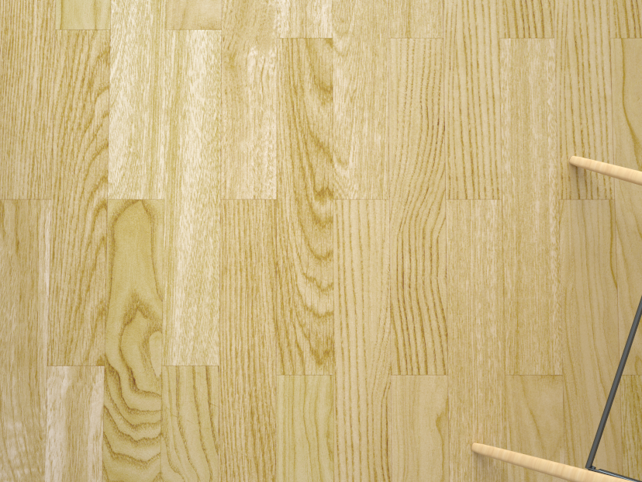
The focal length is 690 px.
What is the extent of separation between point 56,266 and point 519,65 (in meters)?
0.68

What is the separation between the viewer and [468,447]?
923 mm

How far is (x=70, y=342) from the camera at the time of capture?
2.99 ft

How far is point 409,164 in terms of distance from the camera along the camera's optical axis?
93 centimetres

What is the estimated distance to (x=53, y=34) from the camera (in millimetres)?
919

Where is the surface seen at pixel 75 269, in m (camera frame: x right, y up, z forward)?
(-0.33, -0.04, 0.91)

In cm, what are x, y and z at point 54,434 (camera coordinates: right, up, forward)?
(-35, -26, 91)

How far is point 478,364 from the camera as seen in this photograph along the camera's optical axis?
36.5 inches

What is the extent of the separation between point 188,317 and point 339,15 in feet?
1.50

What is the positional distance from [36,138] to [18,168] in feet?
0.16

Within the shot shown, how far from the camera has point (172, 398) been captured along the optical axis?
914 mm

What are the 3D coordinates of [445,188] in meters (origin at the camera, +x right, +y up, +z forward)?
(0.17, 0.07, 0.93)

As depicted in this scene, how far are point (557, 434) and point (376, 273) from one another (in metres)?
0.32

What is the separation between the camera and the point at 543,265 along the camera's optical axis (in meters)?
0.93

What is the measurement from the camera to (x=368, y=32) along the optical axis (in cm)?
93

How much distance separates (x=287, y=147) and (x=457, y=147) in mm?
230

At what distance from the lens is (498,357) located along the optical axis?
93 cm

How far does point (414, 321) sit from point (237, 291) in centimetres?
24
